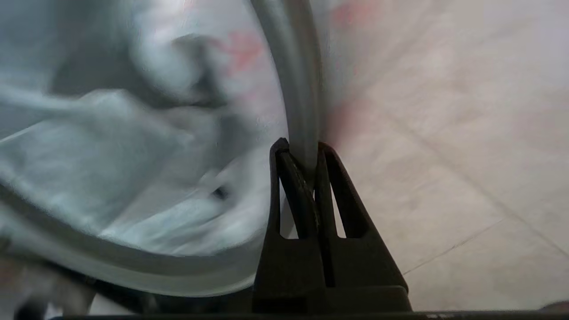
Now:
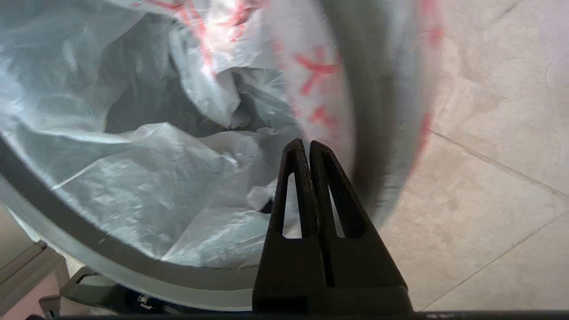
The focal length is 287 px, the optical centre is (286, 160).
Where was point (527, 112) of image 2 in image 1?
[497, 131]
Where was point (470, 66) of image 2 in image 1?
[459, 79]
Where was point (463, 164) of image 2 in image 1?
[431, 169]
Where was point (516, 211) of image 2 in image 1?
[465, 217]
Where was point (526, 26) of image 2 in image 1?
[516, 52]
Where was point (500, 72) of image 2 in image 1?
[484, 90]
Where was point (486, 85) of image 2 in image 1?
[470, 100]
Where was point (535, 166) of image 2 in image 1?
[490, 179]
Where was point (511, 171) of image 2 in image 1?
[470, 181]
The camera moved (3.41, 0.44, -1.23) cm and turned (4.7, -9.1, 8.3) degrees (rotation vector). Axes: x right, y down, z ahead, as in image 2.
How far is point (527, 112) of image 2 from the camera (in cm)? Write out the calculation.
In image 1: (497, 131)
Lens distortion: small
Without the rotation = (497, 131) rotated by (-4.7, 9.1, -8.3) degrees = (568, 114)
Shift in x = 568 - 527 = 41 px
Pixels from centre = 568 - 286 = 282 px
Depth = (focal length * move right - pixels from centre * move ahead) / shift = (287 * 3.41 - 282 * (-1.23)) / 41 = (978.67 - (-346.86)) / 41 = 1325.53 / 41 = 32.3 cm
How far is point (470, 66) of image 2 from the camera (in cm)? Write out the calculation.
In image 1: (459, 79)
Lens distortion: small
Without the rotation = (459, 79) rotated by (-4.7, 9.1, -8.3) degrees = (509, 67)
Shift in x = 509 - 470 = 39 px
Pixels from centre = 509 - 286 = 223 px
Depth = (focal length * move right - pixels from centre * move ahead) / shift = (287 * 3.41 - 223 * (-1.23)) / 39 = (978.67 - (-274.29)) / 39 = 1252.96 / 39 = 32.1 cm
